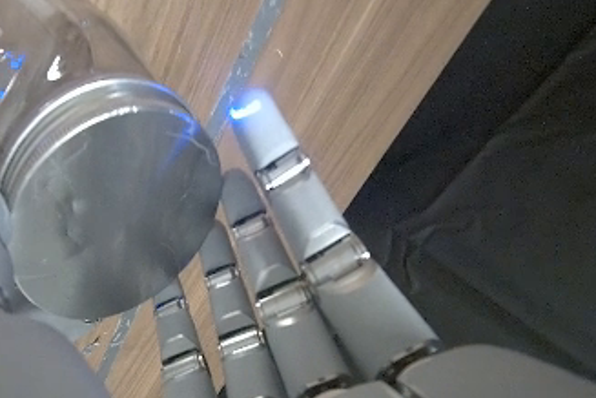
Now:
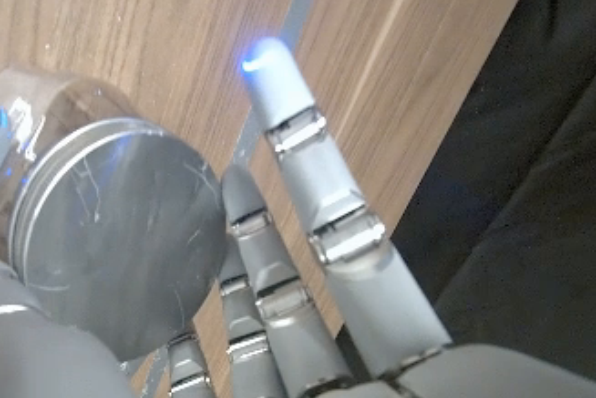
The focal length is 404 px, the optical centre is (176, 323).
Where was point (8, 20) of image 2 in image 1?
out of view
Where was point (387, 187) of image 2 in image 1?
[418, 57]
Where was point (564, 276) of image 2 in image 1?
[572, 172]
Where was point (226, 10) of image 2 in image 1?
out of view
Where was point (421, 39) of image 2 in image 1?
out of view
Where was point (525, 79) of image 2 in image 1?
out of view
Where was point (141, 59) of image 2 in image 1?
out of view
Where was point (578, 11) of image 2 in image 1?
out of view
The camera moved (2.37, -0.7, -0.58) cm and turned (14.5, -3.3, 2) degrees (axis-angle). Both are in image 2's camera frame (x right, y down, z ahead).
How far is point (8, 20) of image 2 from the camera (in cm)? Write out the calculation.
Same point in image 1: out of view, so can't triangulate
Depth ~ 18.9 cm
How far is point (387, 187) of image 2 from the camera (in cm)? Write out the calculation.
Same point in image 1: (418, 57)
Lens distortion: small, but non-square pixels can throw off triangulation
Depth ~ 39.0 cm
